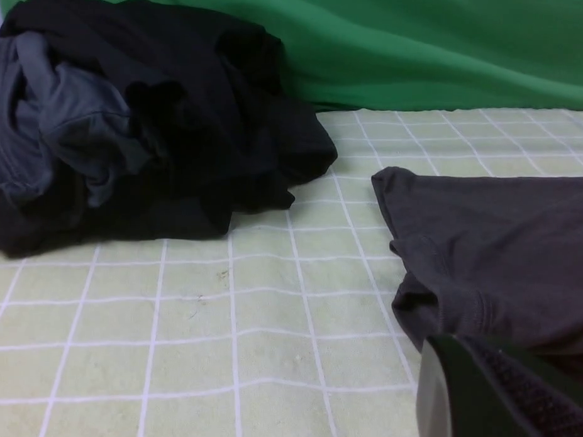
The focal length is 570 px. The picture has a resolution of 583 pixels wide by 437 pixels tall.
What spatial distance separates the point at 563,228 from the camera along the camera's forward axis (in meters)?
0.37

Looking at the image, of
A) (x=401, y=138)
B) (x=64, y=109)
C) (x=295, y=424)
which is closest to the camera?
(x=295, y=424)

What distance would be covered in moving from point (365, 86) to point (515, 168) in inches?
7.53

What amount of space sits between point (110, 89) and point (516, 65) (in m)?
0.48

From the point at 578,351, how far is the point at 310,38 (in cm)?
41.8

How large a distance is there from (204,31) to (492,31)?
0.34 metres

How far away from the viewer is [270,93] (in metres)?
0.57

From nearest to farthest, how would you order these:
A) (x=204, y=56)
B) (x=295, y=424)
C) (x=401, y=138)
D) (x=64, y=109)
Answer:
(x=295, y=424), (x=64, y=109), (x=204, y=56), (x=401, y=138)

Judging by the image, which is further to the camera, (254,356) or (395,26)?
(395,26)

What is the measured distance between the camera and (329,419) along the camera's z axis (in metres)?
0.29

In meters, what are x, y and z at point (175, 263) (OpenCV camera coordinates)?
(-0.081, 0.031, 0.392)

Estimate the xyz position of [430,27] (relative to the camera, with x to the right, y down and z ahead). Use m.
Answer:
(0.147, -0.202, 0.620)

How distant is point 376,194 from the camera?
0.48 metres

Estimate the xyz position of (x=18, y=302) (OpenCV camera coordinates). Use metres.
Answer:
(-0.172, 0.053, 0.349)

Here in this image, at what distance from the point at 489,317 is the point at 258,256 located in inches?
6.33

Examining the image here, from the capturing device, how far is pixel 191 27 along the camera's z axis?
0.44 metres

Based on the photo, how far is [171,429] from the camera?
27.6cm

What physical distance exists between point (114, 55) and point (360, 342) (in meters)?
0.23

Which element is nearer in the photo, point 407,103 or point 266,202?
point 266,202

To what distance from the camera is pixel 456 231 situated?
433 mm

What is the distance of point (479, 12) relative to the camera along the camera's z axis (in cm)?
61.6

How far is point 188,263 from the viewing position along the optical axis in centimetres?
39.3

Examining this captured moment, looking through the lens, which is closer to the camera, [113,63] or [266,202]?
[113,63]
